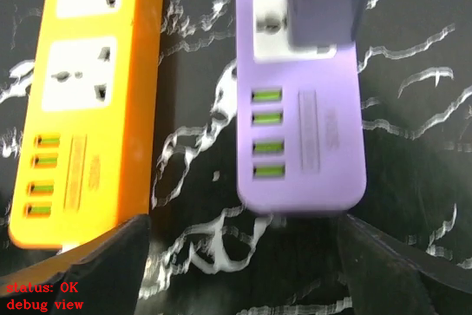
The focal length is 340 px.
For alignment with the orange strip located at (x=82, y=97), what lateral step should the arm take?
7.2cm left
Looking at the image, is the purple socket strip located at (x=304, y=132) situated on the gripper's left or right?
right
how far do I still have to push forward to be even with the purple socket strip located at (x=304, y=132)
approximately 1.7cm
